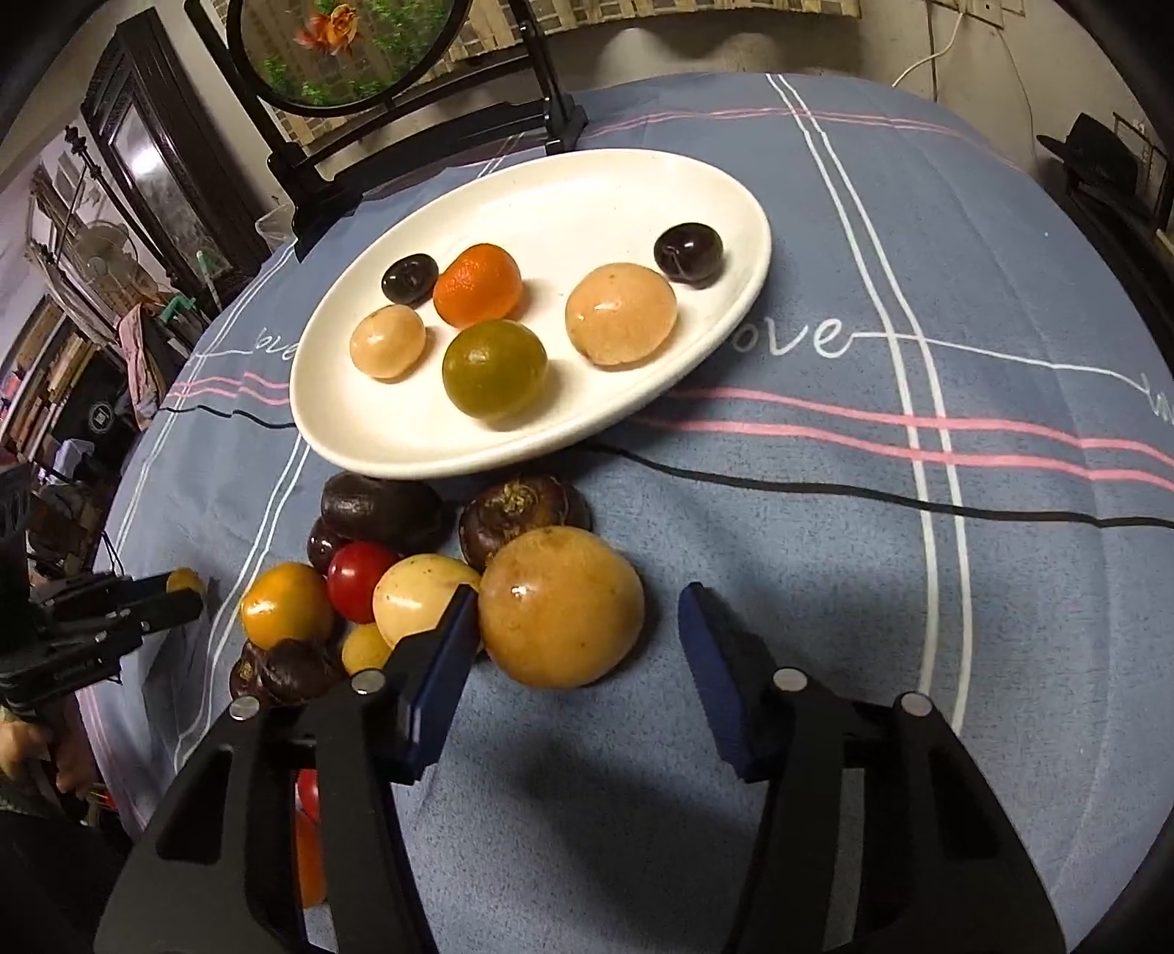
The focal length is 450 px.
To stretch a string straight from the camera to one object, which needs the shorter string, the small orange at x=478, y=286 or the pale round fruit at x=560, y=604?
A: the small orange
B: the pale round fruit
B
Printed on a clear overhead transparency and flipped over, which side of the cherry tomato at x=356, y=568 would the pale round fruit at x=560, y=604 show up on, right or left?
A: left
B: right
A
In standard image coordinates, where y grows downward, which of the small orange at x=478, y=286 or the cherry tomato at x=356, y=568 has the larger y value?
A: the cherry tomato
B: the small orange
A
From the camera's view, is the claim 'the cherry tomato at x=356, y=568 is not left of the pale round fruit at x=560, y=604' mistaken?
A: no
B: yes
B
